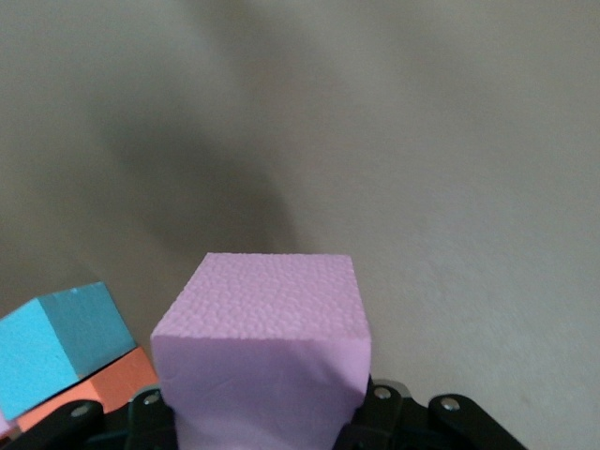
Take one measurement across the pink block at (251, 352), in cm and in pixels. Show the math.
Real size ≈ 5.8 cm
Opposite edges: (153, 352), (369, 352)
Size in the image = 369 − 153 = 216 px
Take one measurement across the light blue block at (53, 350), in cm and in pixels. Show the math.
Real size ≈ 5.8 cm
Opposite edges: (27, 303), (73, 384)
Size in the image = √((73 − 27)² + (384 − 303)²) = 93 px
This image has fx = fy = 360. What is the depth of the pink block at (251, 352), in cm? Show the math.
Distance = focal length × real size ÷ size in the image = 360 × 5.8 ÷ 216 = 9.7 cm
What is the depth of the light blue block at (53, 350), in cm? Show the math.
Distance = focal length × real size ÷ size in the image = 360 × 5.8 ÷ 93 = 22.5 cm
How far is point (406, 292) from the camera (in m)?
0.257
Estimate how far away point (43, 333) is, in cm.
22.2
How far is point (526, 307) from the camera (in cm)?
24.8
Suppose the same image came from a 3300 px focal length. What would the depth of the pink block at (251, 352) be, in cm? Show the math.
Distance = focal length × real size ÷ size in the image = 3300 × 5.8 ÷ 216 = 88.6 cm
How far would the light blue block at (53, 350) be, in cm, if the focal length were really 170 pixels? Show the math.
Distance = focal length × real size ÷ size in the image = 170 × 5.8 ÷ 93 = 10.6 cm
